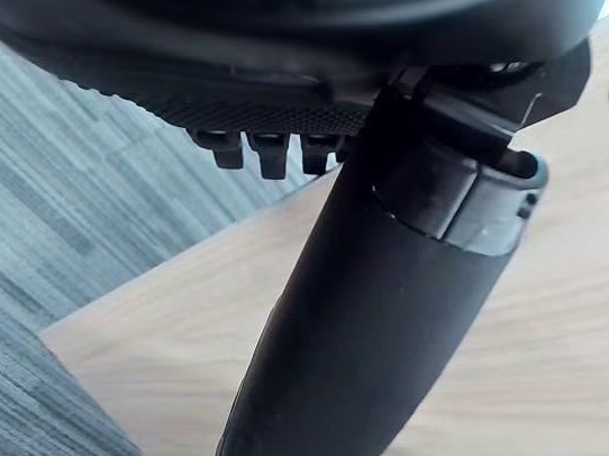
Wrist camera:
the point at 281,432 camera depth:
6.2 cm
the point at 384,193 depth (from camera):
4.9 cm
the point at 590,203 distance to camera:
14.5 cm
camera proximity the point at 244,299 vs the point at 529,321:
The point at 529,321
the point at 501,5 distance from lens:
3.8 cm
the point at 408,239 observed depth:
4.9 cm
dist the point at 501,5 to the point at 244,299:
28.0 cm
